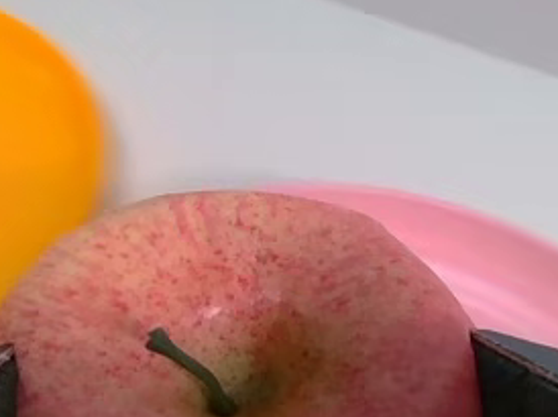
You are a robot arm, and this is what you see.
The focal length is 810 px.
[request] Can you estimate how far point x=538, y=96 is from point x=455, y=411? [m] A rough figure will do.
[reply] Close to 0.28 metres.
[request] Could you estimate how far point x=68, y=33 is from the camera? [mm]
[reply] 335 millimetres from the camera.
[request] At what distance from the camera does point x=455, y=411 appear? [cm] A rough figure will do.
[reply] Around 9 centimetres.
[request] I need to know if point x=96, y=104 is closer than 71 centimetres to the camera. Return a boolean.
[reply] true
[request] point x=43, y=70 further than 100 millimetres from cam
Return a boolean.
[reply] true
